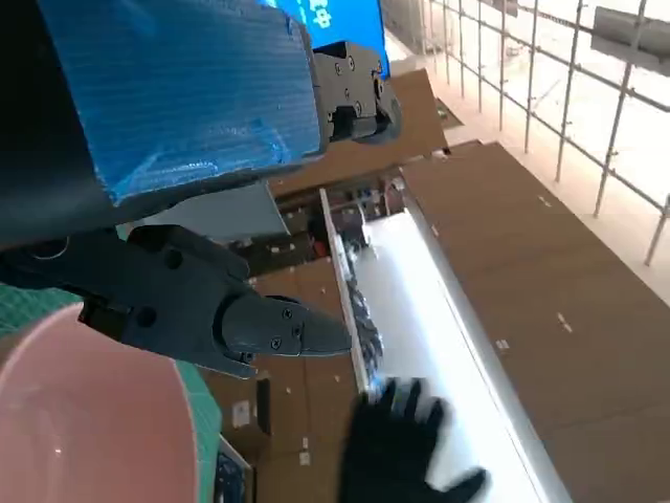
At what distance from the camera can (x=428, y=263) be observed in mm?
2959

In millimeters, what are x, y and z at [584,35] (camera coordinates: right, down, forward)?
(2060, -1797, 3335)

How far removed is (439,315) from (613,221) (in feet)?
5.06

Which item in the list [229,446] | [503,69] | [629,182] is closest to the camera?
[229,446]

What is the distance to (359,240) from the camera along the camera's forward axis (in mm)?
3328

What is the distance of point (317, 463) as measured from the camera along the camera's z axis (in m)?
1.87

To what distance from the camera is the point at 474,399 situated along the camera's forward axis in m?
2.18

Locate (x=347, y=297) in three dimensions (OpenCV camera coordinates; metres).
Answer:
(0.085, 0.272, 2.614)

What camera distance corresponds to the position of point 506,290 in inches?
94.08

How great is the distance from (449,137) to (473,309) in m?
2.56

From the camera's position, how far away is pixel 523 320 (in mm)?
2225

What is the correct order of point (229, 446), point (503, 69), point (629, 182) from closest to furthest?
point (229, 446) < point (629, 182) < point (503, 69)

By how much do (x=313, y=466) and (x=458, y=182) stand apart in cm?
231.9

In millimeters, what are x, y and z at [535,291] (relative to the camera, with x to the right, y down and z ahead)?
(1149, 214, 2326)

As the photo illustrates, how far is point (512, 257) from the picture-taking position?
2552 millimetres

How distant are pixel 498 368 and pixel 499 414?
228 millimetres

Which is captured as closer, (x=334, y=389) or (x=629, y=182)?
(x=334, y=389)

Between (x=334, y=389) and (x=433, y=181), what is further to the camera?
(x=433, y=181)

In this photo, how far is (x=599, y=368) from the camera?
1924 mm

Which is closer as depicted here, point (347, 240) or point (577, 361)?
point (577, 361)

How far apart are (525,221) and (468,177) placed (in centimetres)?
68.0

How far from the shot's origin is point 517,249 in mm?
2581

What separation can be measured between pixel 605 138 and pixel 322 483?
3264 mm
